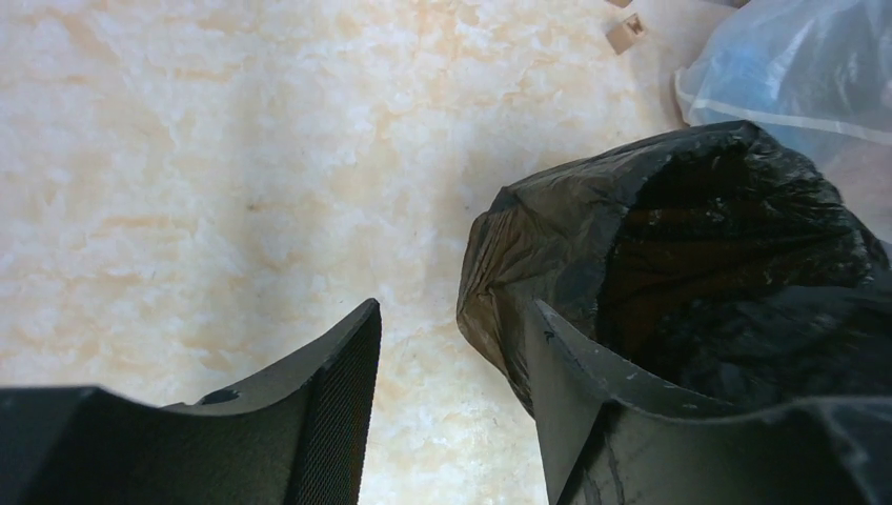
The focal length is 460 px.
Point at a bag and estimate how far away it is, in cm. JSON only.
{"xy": [791, 71], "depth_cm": 44.8}
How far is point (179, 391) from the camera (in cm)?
39.5
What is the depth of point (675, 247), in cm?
39.4
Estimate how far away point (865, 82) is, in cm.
40.9
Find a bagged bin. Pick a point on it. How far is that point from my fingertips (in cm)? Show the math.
Where the fingertips would meet: at (453, 311), depth ≈ 14.9 cm
Bagged bin: at (697, 215), depth ≈ 36.2 cm
Forward = object depth − fingertip depth = 36.2 − 14.9 = 21.3 cm
Right of the fingertips ≈ 19.5 cm
Down from the fingertips ≈ -4.9 cm
Distance = √(forward² + right² + down²) = √(21.3² + 19.5² + (-4.9)²) = 29.3 cm
